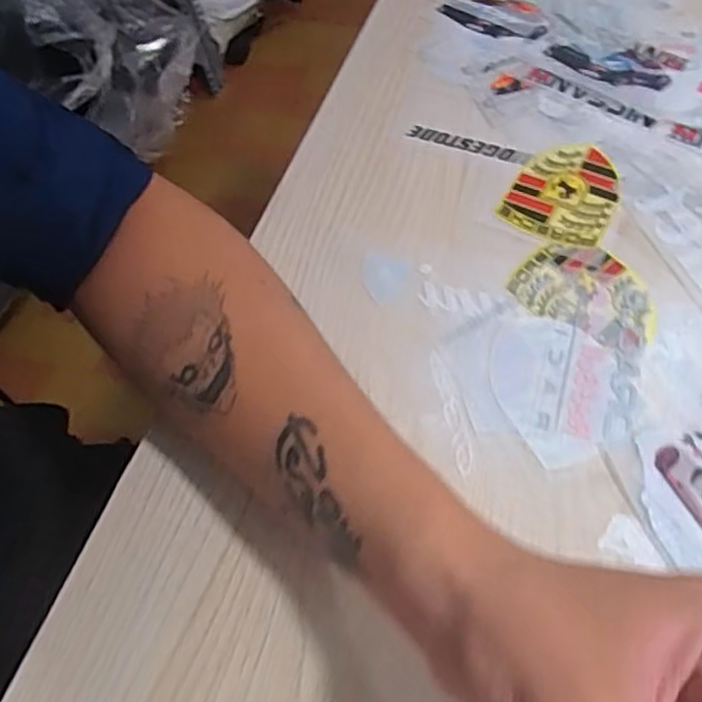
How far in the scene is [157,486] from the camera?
0.333m

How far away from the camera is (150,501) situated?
331 mm

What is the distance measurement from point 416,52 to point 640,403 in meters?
0.283

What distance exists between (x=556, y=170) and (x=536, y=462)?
0.178 meters

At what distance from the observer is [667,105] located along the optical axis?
0.392 m

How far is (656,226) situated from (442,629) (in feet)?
0.822

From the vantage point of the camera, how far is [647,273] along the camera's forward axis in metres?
0.348

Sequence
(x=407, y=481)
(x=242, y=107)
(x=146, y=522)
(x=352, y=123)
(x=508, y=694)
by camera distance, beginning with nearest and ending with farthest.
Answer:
(x=508, y=694) < (x=407, y=481) < (x=146, y=522) < (x=352, y=123) < (x=242, y=107)

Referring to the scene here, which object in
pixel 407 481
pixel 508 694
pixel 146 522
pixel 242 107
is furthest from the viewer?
pixel 242 107

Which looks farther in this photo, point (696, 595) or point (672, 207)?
point (672, 207)

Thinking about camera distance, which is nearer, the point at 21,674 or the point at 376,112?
the point at 21,674

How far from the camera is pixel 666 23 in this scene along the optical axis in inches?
16.98

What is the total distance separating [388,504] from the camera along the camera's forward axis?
24.0 centimetres

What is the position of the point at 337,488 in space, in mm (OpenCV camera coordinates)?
(-4, 47, 250)

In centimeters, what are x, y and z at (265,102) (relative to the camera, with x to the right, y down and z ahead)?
(-18.6, -54.2, 146.8)

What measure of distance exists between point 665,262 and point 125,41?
1.227 m

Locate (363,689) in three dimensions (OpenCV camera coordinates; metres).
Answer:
(0.006, 0.129, 0.281)

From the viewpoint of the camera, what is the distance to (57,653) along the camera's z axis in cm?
30.8

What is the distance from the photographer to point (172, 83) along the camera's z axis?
1280 millimetres

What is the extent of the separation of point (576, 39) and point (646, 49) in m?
0.046

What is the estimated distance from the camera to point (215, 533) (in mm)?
319

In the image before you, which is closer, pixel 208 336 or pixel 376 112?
pixel 208 336

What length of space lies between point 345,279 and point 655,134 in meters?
0.207
